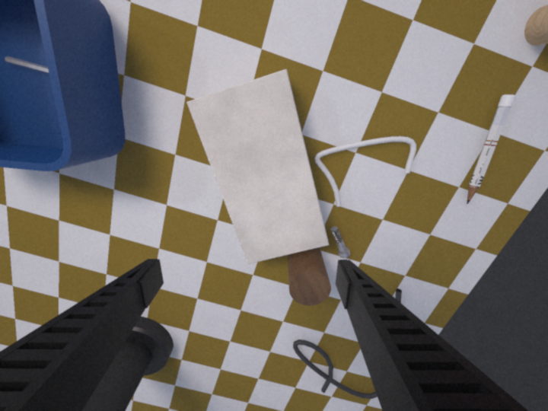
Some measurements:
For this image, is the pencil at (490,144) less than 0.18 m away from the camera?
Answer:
nope
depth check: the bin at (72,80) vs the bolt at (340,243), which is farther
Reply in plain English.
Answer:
Between the bin at (72,80) and the bolt at (340,243), the object deeper in the scene is the bolt.
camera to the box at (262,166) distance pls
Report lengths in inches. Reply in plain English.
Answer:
The box at (262,166) appears at a camera distance of 8.5 in.
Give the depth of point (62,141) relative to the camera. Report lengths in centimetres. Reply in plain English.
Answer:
Measured from the camera, point (62,141) is 24.7 cm away.
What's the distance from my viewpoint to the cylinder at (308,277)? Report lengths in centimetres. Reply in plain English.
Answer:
From the viewpoint of this photo, the cylinder at (308,277) is 23.0 cm away.
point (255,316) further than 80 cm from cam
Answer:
nope
